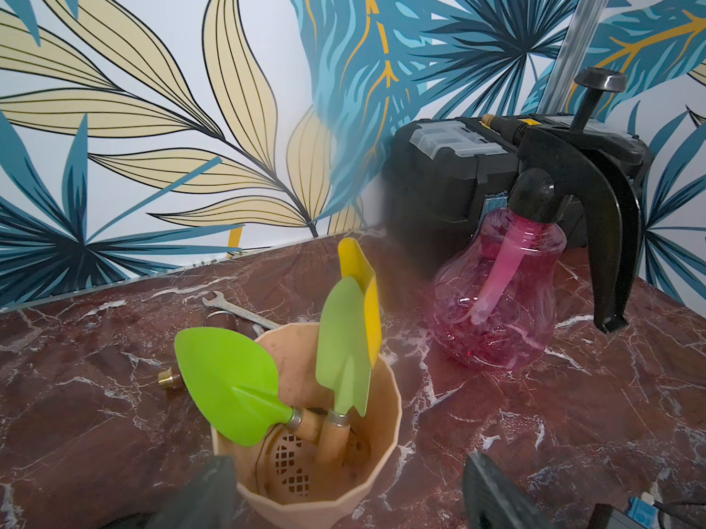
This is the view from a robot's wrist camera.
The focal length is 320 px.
Prompt: Calculate the gripper-frame translation, excluding approach, that aligns the gripper with the peach plastic pot at (321, 514). Measure in centimetres.
Response: The alignment correction needed for the peach plastic pot at (321, 514) in the gripper's frame is 1.6 cm to the left and 12.0 cm down.

Prompt: Compute the distance along the gripper's forward axis from the finger tips to the peach plastic pot at (321, 514). Measure in centimetres.
Response: The fingertips would come level with the peach plastic pot at (321, 514) after a forward move of 5.4 cm.

